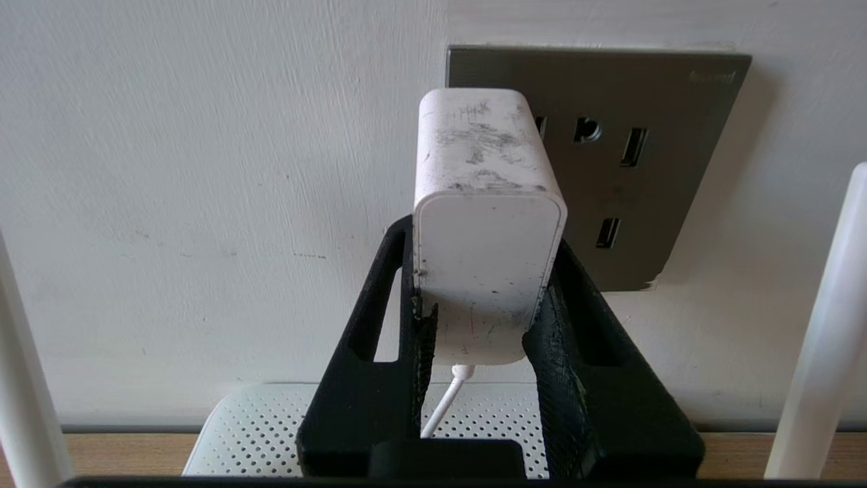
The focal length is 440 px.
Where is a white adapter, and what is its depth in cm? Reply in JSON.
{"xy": [489, 214], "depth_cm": 8.6}
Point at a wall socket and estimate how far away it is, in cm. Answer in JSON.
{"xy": [630, 107], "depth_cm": 13.1}
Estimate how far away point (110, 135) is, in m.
0.14
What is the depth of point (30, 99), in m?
0.14
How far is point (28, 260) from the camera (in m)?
0.17
